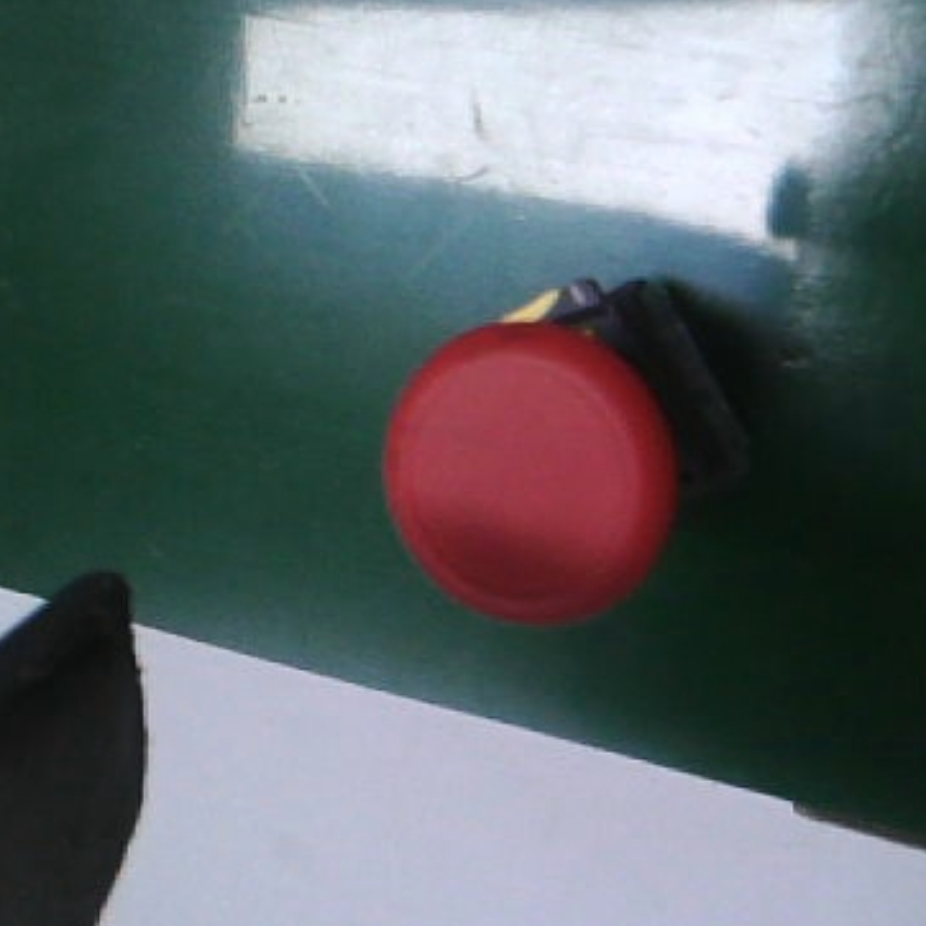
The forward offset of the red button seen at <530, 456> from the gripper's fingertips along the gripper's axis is 1.9 inches.
